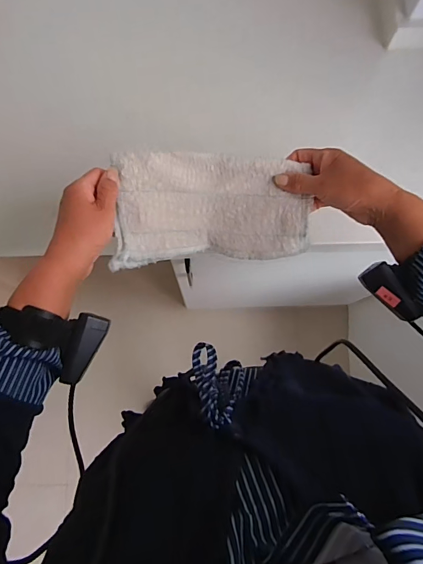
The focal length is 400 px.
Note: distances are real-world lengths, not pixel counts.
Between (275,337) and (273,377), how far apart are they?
3.594 feet

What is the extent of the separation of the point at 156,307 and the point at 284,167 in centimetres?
95.9

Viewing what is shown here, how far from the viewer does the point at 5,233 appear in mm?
1133

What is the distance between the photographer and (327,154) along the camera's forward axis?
45.0 centimetres

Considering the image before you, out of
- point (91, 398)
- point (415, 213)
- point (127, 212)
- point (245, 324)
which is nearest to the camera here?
point (415, 213)

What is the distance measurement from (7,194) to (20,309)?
85.6 cm

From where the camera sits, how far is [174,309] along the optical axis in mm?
1387

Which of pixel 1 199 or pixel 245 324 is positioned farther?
pixel 245 324

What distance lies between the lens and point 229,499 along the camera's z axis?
0.254 metres

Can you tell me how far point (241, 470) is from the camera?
26.7cm

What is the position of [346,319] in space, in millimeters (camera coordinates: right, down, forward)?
(487, 133, 1449)

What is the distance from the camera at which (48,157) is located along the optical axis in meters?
1.082

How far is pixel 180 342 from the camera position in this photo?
1.401 metres

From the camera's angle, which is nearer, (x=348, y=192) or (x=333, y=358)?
(x=348, y=192)

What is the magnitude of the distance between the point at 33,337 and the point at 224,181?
266mm

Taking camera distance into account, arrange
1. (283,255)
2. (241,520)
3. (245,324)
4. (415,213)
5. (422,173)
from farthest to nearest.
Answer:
(245,324), (422,173), (283,255), (415,213), (241,520)

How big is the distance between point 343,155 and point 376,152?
0.345 metres

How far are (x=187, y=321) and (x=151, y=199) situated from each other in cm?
98.3

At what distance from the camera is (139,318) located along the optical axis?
134.2cm

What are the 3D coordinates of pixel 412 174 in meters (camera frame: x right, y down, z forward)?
(0.347, -0.185, 0.695)

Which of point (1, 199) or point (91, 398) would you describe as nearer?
point (1, 199)

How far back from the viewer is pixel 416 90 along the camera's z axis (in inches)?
25.72

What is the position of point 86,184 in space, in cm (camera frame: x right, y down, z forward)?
(-13.0, -10.1, 41.8)
